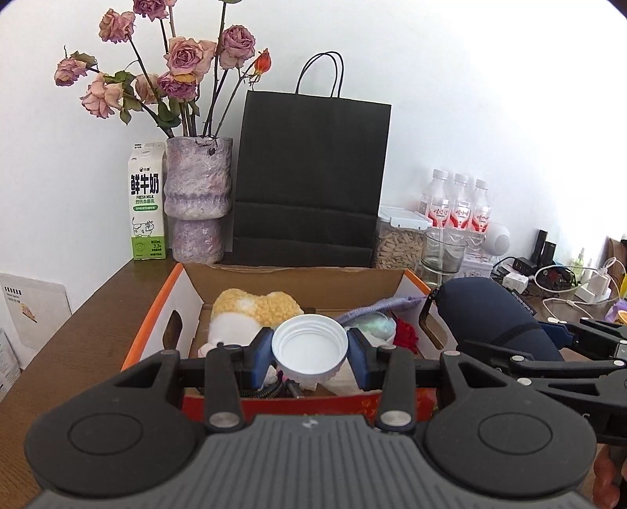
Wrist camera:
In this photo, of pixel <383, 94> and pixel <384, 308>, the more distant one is pixel <383, 94>.
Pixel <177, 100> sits 38.9 cm from the camera.
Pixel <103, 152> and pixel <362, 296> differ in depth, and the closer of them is pixel <362, 296>.
